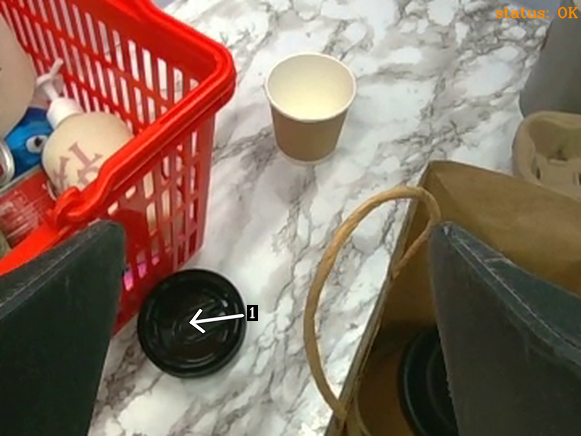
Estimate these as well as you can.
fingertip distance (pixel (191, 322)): 417 millimeters
